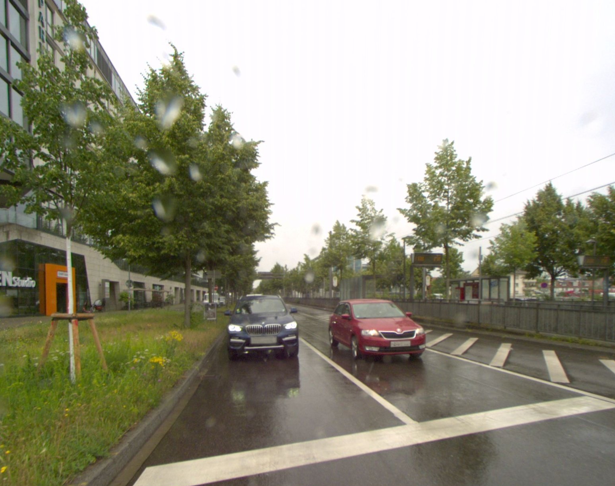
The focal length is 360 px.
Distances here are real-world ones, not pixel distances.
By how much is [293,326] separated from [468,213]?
10.3 meters

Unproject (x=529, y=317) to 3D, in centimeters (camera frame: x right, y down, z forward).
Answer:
(691, 233, 1121)

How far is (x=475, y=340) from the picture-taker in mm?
12494

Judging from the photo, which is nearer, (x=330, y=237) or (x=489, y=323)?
(x=489, y=323)

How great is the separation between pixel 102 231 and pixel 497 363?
1364 cm

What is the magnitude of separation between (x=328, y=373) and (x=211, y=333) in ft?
26.0

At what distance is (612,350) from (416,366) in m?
5.01

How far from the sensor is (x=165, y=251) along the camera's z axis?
12878mm

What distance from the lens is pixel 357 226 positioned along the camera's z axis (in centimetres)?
2774

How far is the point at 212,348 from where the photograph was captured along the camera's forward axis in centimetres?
1106

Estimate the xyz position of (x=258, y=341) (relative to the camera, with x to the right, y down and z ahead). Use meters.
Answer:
(-1.19, 2.36, 8.39)

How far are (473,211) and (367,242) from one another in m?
10.6

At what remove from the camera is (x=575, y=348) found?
913cm

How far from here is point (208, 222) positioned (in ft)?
55.8

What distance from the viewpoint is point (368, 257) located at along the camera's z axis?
2550 cm

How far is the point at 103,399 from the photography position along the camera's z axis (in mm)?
4370

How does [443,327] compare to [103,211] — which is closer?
[103,211]

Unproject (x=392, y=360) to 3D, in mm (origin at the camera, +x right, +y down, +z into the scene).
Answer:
(2080, 2890, 8601)

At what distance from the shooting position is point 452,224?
52.3 feet

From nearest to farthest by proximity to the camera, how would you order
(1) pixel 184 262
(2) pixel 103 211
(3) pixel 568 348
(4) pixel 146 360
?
(2) pixel 103 211
(4) pixel 146 360
(3) pixel 568 348
(1) pixel 184 262

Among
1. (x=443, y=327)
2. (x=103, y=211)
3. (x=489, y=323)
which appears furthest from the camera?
(x=443, y=327)

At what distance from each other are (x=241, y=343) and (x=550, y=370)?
6.83 metres

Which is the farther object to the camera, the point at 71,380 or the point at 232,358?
the point at 232,358
